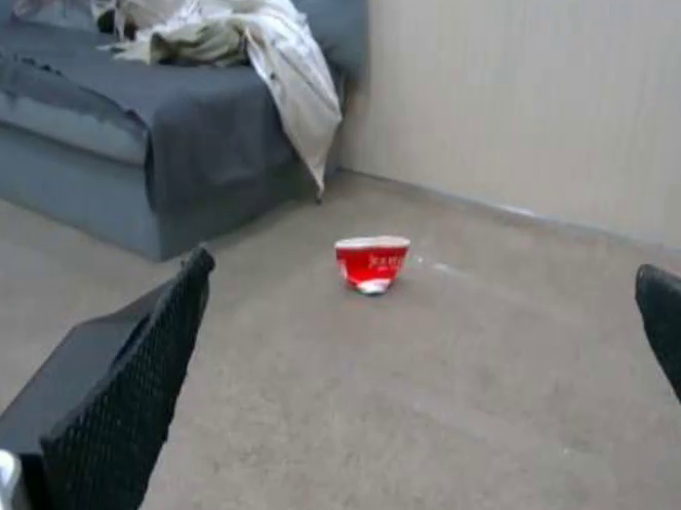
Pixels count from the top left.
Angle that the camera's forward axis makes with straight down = 69 degrees
